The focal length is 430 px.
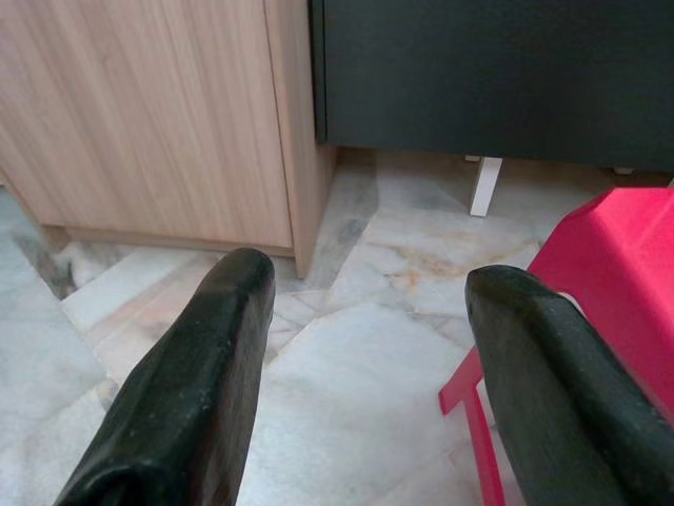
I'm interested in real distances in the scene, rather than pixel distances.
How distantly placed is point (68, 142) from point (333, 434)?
0.657 metres

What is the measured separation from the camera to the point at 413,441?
0.651 m

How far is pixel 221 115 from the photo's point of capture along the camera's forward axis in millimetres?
646

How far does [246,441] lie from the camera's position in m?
0.078

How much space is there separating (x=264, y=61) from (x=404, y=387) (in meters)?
0.546

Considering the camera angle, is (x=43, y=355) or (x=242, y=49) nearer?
(x=242, y=49)

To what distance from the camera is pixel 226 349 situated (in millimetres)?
64

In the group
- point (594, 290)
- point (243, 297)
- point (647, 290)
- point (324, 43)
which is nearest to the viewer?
point (243, 297)

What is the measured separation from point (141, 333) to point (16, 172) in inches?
15.10

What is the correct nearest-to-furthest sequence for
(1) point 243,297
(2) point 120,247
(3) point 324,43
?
(1) point 243,297 < (3) point 324,43 < (2) point 120,247

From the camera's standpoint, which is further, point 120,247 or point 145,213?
point 120,247

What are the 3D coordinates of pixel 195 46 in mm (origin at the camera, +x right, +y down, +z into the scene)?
(-199, -276, 577)

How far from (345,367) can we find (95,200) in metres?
0.570

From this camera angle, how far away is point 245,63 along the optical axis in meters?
0.583

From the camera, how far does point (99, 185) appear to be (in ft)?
2.572

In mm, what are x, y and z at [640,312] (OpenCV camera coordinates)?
(200, 42, 284)

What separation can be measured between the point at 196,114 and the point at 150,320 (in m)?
0.404

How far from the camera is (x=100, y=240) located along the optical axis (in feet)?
3.131

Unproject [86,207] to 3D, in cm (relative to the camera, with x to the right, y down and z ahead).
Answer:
(-50.0, -8.5, 83.2)

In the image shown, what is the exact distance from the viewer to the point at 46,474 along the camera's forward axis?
0.624 m

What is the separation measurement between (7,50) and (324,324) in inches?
25.74

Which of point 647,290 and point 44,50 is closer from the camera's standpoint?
point 647,290

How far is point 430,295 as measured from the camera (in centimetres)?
85.1
